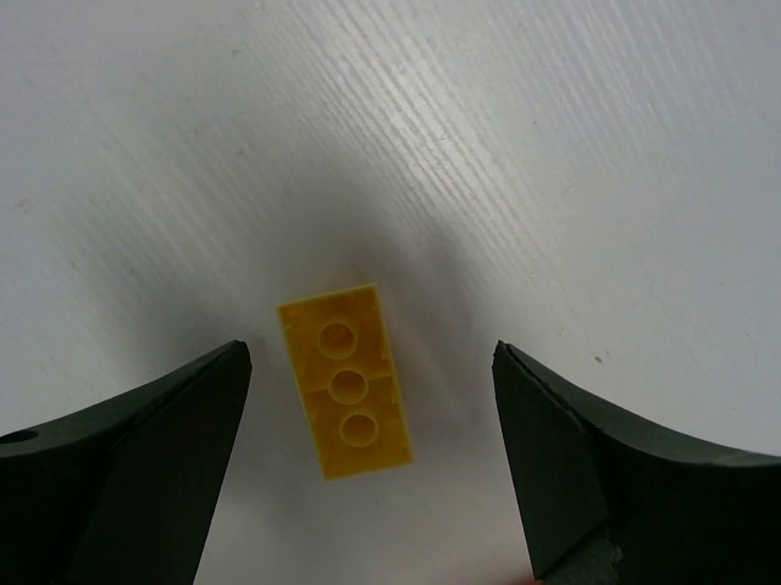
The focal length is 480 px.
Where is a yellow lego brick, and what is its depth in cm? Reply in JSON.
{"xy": [334, 332], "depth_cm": 14.9}
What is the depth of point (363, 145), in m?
0.158
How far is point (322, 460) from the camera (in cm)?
15.7
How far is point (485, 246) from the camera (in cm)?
16.8
